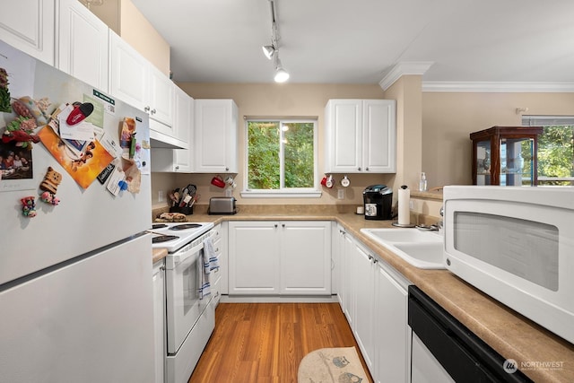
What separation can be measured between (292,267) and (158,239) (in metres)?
1.53

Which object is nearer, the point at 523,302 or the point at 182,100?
the point at 523,302

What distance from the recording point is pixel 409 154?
2719mm

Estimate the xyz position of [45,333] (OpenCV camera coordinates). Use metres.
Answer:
(-0.57, 0.33, 0.60)

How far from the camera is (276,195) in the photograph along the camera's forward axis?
3238 millimetres

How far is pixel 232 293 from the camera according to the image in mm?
2748

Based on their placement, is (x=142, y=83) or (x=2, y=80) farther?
(x=142, y=83)

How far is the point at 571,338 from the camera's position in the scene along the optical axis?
0.50 m

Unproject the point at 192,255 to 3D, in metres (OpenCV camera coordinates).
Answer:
(-0.63, 0.42, 1.68)

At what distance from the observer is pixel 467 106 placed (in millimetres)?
3244

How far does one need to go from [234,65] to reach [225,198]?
1.45 metres

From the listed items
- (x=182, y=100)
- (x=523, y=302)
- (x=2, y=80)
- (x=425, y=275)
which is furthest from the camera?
(x=182, y=100)

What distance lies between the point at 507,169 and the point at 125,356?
375cm

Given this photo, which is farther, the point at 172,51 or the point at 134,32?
the point at 172,51

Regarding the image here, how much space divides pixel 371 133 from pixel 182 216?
7.28 ft

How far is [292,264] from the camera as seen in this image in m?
2.76

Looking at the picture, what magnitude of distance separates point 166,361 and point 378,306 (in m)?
1.25

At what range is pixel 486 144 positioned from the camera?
3002 millimetres

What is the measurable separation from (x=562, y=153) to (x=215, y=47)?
438 cm

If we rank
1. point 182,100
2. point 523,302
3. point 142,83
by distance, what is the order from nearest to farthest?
point 523,302 < point 142,83 < point 182,100

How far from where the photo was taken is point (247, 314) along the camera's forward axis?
2.55 meters

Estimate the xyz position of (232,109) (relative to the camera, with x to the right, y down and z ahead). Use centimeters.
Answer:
(-63, -94, 294)

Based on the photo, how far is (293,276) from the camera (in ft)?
9.05
